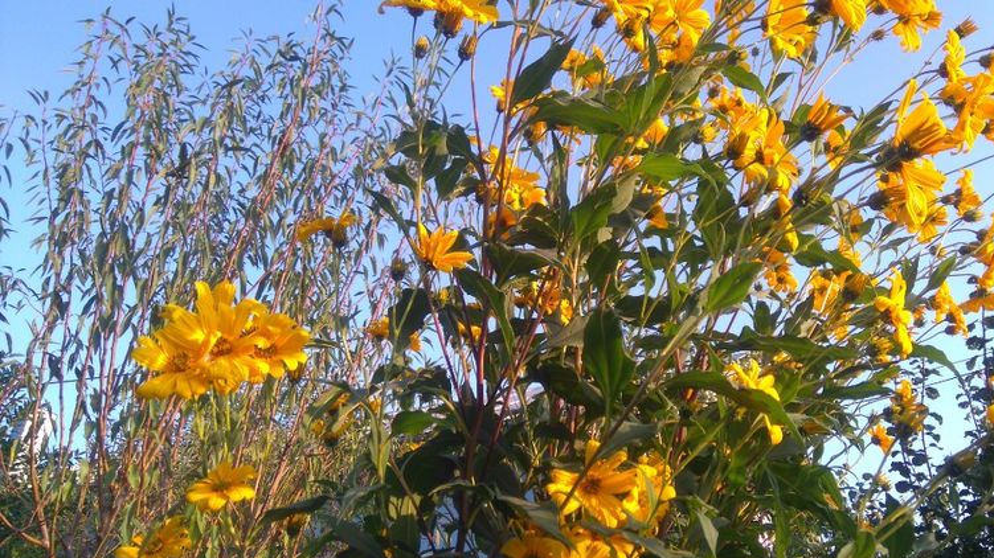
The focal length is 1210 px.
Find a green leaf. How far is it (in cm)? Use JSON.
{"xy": [606, 353], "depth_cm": 91.8}
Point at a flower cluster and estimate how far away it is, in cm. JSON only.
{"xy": [217, 345], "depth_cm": 88.8}
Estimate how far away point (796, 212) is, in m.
1.076
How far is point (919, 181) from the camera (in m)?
1.099
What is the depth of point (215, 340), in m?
0.879
